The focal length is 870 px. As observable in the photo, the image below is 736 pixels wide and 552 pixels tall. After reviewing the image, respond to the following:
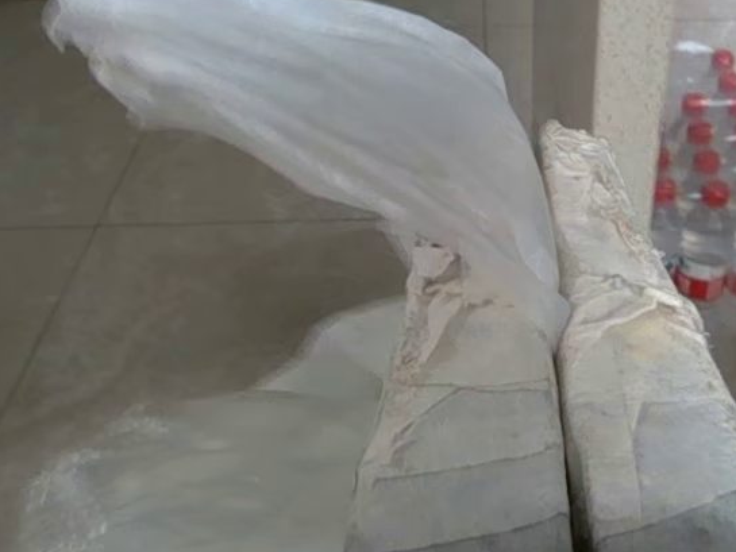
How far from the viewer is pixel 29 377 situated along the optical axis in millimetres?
1179

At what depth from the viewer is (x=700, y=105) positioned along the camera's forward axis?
1.11m

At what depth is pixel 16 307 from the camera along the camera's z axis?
1.28 meters

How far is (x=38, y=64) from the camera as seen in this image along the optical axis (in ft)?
5.91

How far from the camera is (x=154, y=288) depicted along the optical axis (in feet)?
4.21

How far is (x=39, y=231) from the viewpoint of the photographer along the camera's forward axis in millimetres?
1404

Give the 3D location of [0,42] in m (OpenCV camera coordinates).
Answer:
(-0.776, -0.498, 1.892)

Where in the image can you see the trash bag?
(289,78)

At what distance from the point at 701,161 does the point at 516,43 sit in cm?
74.1

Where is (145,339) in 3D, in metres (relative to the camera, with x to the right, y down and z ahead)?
(-0.294, 0.083, 1.207)

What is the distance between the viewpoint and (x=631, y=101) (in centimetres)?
47.1

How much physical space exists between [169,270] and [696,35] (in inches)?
43.38

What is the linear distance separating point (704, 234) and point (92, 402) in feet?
2.56

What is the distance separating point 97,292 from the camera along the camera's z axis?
128.4 cm
